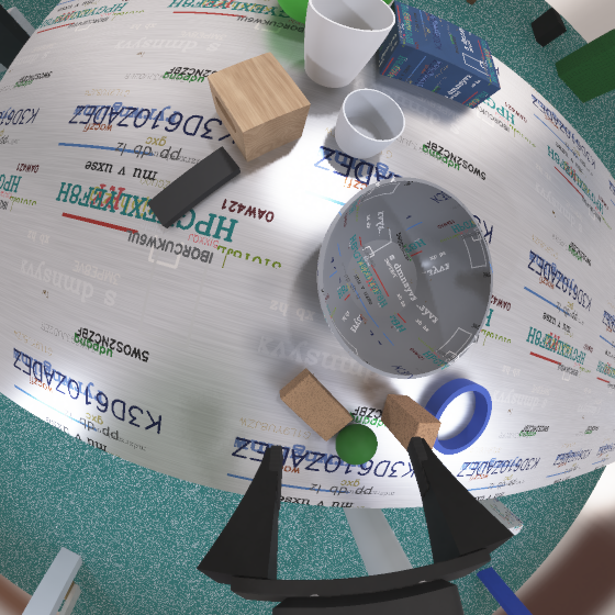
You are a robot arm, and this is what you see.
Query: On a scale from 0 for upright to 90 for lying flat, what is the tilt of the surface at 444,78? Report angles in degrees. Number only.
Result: 0
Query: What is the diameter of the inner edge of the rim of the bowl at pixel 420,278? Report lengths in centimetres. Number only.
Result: 15
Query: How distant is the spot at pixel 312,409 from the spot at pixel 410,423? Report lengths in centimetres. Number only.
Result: 9
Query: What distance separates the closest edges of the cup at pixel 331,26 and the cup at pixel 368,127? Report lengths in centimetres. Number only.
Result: 3
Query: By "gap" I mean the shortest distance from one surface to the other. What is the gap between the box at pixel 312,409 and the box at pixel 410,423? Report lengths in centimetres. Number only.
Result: 4
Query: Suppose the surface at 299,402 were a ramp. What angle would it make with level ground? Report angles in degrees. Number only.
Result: 0
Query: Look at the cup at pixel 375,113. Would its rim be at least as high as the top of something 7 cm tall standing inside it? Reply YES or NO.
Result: NO.
